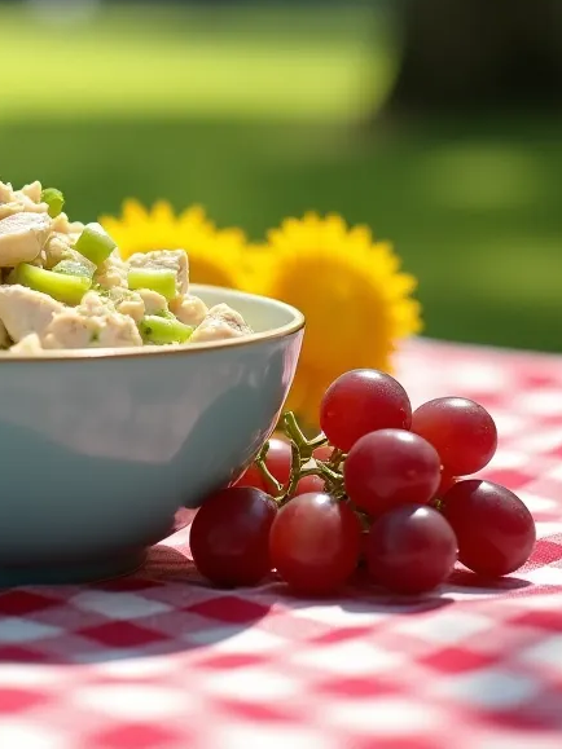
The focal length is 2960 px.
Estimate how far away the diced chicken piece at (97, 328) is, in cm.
68.2
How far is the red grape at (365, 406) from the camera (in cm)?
72.8
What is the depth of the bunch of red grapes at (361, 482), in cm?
69.5
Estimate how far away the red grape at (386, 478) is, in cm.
69.4
